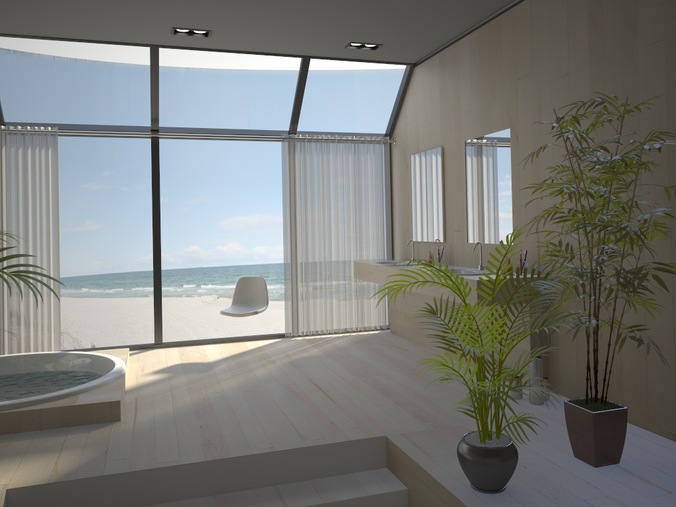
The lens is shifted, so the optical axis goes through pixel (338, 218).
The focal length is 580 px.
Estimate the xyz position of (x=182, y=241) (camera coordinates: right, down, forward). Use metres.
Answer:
(-4.18, 0.61, 15.71)

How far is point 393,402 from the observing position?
3.77 m

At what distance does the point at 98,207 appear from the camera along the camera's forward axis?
15.0 meters

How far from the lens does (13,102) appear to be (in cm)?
1397

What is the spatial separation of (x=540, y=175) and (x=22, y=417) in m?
3.57

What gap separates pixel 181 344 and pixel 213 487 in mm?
2990

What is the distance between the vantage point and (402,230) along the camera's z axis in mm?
6207

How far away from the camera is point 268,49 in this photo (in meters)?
5.29

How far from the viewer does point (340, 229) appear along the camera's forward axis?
617 centimetres

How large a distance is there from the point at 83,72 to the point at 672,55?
14699mm

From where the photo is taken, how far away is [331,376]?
14.6 feet

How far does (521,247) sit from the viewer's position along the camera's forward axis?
13.9 feet

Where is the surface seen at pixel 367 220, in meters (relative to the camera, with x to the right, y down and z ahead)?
(0.31, 0.03, 6.23)

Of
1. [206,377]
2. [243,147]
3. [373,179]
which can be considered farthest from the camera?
[243,147]

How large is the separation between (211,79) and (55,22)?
38.7 ft

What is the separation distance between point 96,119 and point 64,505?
543 inches

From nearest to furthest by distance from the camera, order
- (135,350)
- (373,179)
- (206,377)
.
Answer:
(206,377)
(135,350)
(373,179)

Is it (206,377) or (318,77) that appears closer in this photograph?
(206,377)

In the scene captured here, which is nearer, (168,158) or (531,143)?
(531,143)

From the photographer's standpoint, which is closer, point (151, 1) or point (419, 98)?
point (151, 1)

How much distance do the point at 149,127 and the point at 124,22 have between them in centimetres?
136

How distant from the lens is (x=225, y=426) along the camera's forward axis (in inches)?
133

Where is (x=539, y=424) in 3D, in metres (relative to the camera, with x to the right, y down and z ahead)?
(1.14, 1.17, 3.30)
